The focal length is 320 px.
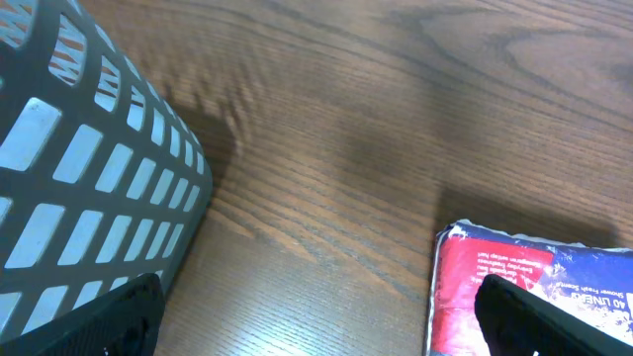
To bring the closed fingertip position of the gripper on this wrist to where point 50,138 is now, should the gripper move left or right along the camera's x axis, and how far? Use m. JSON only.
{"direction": "left", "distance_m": 0.099}

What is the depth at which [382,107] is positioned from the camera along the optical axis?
0.996ft

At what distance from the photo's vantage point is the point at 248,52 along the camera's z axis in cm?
33.5

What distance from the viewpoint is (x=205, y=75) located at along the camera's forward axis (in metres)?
0.333

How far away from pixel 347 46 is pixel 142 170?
0.765 ft

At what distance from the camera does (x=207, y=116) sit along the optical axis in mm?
321

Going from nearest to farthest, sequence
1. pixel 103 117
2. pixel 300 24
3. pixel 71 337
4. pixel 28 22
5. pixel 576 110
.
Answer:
pixel 71 337
pixel 28 22
pixel 103 117
pixel 576 110
pixel 300 24

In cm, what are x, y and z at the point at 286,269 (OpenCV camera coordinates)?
(-2.8, 7.8, 27.6)

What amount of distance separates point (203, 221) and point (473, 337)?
233 millimetres

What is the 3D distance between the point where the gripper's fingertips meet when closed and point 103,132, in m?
0.118

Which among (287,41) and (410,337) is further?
(287,41)

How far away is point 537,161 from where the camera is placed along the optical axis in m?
0.276

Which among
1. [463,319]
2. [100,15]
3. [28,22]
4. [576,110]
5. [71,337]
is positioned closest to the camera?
[71,337]

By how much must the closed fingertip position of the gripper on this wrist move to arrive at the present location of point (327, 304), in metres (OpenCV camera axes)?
(0.009, 0.070, 0.171)

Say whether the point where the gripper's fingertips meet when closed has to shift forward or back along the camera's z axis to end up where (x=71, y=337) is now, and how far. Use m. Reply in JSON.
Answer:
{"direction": "back", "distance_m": 0.033}

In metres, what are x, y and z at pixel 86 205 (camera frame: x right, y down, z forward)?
(-0.105, 0.012, 0.144)

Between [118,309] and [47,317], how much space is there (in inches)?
4.18

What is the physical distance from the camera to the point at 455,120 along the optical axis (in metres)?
0.293

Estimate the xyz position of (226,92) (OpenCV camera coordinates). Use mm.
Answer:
(-94, -88, 325)

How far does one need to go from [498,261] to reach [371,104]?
17.2 cm

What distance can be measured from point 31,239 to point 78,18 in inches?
3.52

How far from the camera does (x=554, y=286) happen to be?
0.649ft

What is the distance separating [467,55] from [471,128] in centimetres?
7.5

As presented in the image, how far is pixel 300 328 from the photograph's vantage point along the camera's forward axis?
0.264 metres

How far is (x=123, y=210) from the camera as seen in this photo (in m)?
0.170

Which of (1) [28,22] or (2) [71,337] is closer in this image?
(2) [71,337]
